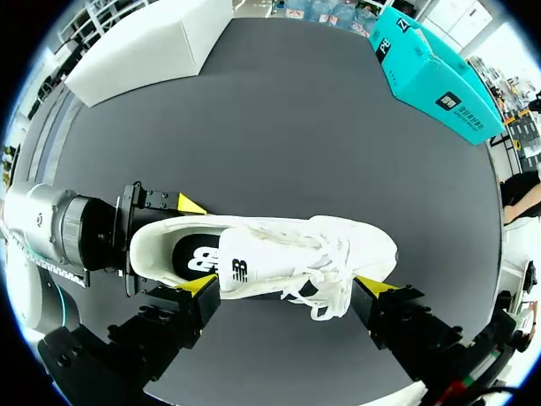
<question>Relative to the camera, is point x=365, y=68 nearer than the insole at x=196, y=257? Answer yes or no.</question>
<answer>no</answer>
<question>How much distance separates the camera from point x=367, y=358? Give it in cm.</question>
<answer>approx. 20.2 centimetres</answer>
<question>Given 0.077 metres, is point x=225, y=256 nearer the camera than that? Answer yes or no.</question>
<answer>no</answer>
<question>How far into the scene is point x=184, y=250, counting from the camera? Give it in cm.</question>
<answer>approx. 19.0 centimetres</answer>
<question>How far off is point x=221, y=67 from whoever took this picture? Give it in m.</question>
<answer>approx. 0.284 metres</answer>
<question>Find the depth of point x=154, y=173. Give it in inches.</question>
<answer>approx. 9.6 inches</answer>
